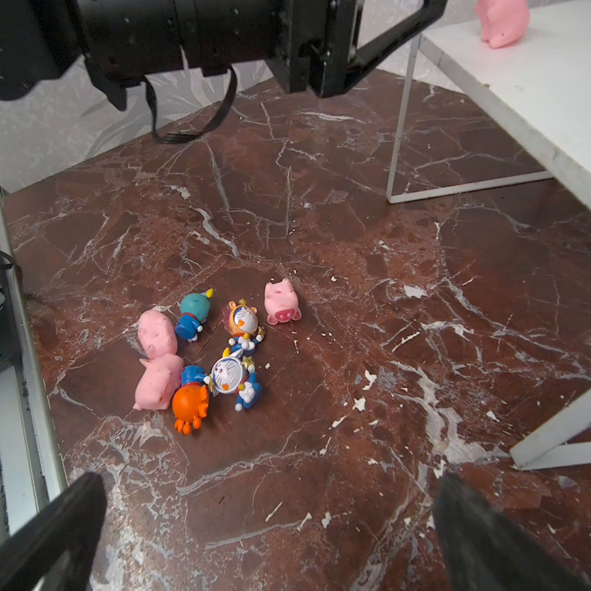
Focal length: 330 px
> Which half of a mirrored copy of this photo contains the teal figurine, right or left?
[A] left
[B] right
B
> Would cropping away the left half of the photo leave the round pink plastic pig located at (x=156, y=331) in it?
[A] yes
[B] no
B
> Gripper yanks the teal figurine sideways, camera view: which way does it go, left or right?
[A] left
[B] right
B
> Imagine arms parked at each side of the frame. Which arm, right or left, would need to stretch less to reach the round pink plastic pig?
[A] right
[B] left
B
